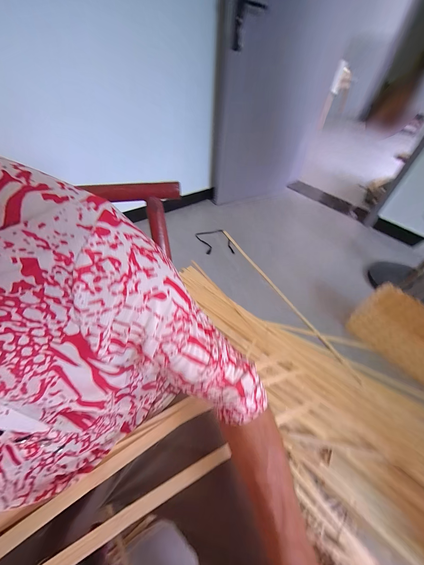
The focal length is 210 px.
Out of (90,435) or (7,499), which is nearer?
(7,499)

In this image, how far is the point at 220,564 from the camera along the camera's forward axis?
0.263 metres

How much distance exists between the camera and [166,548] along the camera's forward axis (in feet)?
1.694

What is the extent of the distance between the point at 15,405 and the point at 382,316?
1054 millimetres

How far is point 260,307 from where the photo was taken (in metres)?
1.083

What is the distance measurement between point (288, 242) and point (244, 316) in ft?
3.363

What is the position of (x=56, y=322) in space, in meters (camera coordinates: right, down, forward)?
(-0.110, 0.028, 0.146)

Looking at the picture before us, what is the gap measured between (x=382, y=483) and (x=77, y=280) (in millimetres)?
934

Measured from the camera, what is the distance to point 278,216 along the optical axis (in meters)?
1.773

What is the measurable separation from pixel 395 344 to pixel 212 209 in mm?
1441

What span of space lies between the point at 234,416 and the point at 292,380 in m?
0.607

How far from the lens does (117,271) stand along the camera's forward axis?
0.485 feet

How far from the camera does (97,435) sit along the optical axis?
0.873 ft

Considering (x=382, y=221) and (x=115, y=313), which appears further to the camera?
(x=382, y=221)

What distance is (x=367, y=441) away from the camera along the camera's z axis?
2.154 ft

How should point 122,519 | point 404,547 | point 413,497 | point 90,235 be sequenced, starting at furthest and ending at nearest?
point 413,497 → point 404,547 → point 122,519 → point 90,235

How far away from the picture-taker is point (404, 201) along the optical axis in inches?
55.93

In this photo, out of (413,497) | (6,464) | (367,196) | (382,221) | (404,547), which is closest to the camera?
(6,464)

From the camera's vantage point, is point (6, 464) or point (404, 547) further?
point (404, 547)

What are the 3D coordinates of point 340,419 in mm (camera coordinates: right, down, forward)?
(429, 459, 687)

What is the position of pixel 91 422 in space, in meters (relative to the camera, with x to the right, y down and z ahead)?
(-0.141, 0.164, 0.241)

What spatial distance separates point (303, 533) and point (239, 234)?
1720mm

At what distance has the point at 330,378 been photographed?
0.783 m
